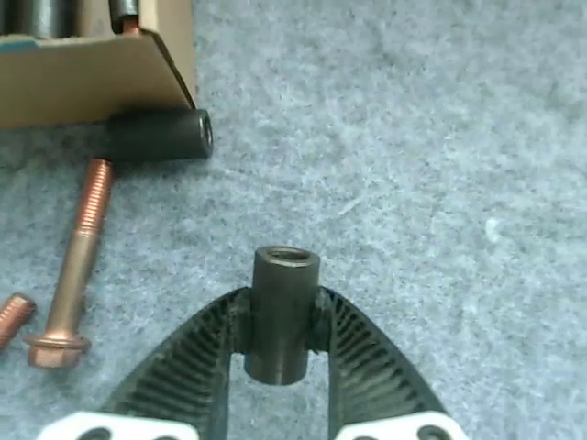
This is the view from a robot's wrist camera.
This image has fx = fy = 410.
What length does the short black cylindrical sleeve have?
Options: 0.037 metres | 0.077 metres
0.037 metres
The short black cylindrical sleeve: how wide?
0.016 metres.
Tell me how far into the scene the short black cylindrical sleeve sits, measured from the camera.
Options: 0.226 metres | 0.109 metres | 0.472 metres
0.109 metres
